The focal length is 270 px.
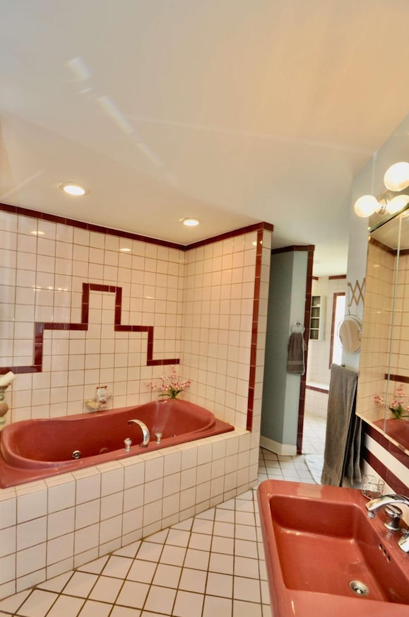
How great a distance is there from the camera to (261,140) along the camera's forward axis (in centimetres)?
132

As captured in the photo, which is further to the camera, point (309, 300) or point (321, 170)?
point (309, 300)

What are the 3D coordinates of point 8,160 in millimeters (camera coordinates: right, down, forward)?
(-1131, -843, 1577)

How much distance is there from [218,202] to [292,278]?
153cm

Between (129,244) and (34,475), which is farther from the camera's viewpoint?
(129,244)

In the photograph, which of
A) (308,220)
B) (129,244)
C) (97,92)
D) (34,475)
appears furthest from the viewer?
(129,244)

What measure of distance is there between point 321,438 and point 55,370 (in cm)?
344

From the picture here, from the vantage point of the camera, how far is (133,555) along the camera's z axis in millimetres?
1656

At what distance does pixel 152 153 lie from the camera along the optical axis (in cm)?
145

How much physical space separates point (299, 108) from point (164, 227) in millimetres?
1729

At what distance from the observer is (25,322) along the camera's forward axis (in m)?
2.31

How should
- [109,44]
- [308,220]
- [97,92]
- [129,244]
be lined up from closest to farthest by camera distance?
1. [109,44]
2. [97,92]
3. [308,220]
4. [129,244]

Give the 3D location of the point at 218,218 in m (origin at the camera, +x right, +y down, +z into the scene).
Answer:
(0.12, -0.77, 2.39)

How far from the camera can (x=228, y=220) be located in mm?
2441

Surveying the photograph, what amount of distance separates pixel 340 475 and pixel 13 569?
1.79m

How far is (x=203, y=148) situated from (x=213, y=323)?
172cm

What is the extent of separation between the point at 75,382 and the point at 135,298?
102 centimetres

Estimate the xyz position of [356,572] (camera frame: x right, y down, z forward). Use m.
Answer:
(0.54, 0.94, 0.94)

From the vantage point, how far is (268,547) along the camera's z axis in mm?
854

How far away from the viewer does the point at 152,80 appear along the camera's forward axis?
102 cm

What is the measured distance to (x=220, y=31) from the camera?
850 mm

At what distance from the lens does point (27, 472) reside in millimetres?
1593

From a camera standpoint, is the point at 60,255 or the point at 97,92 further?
the point at 60,255
